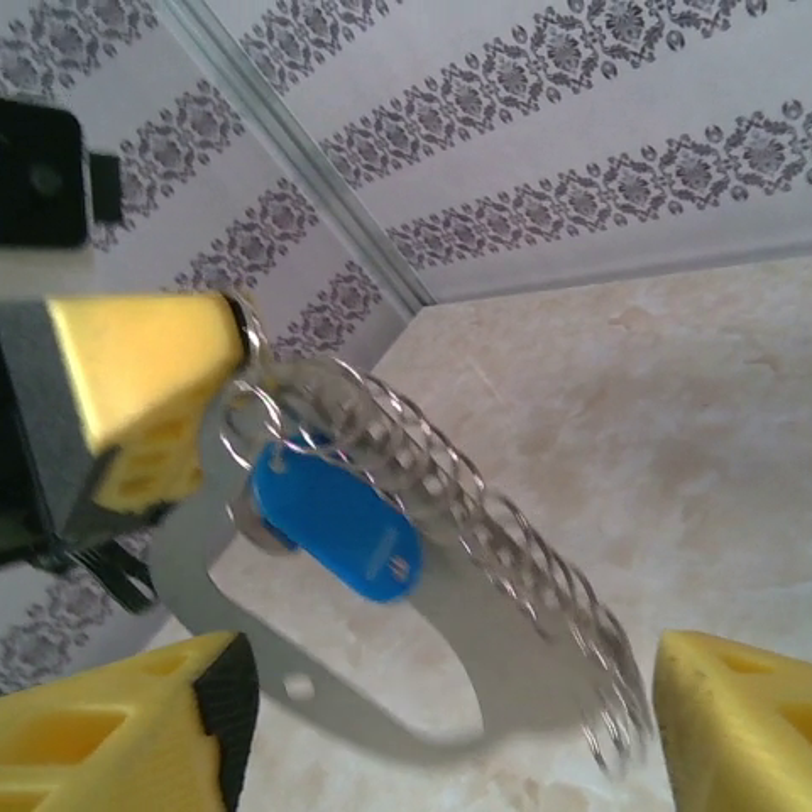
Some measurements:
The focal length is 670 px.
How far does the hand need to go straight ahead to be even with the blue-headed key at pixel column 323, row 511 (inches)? Estimated 1.8 in.
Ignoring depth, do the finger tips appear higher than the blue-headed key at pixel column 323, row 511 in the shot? No.
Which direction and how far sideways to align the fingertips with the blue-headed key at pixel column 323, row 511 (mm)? I'd say 26 mm to the left.
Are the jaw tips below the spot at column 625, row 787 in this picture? No.
